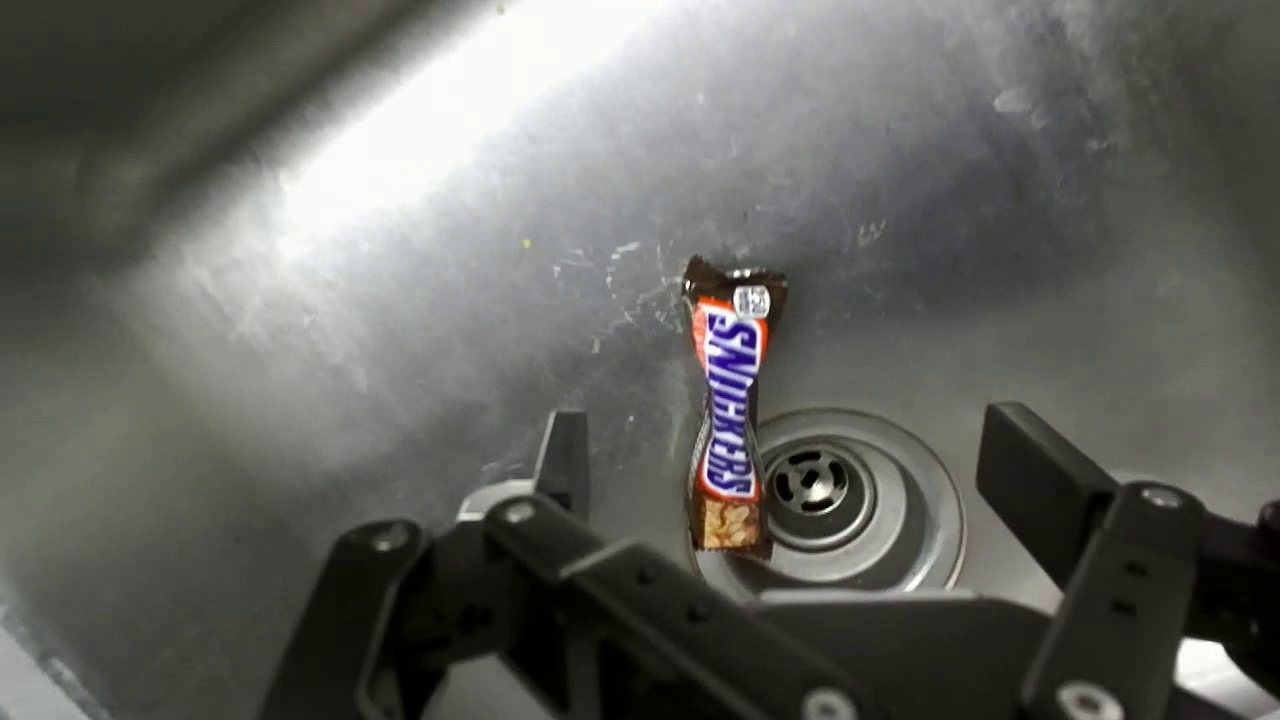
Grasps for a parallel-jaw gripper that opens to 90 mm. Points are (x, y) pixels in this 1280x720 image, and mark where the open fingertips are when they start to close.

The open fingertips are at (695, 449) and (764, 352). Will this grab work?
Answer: No

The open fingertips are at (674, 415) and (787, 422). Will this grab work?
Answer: Yes

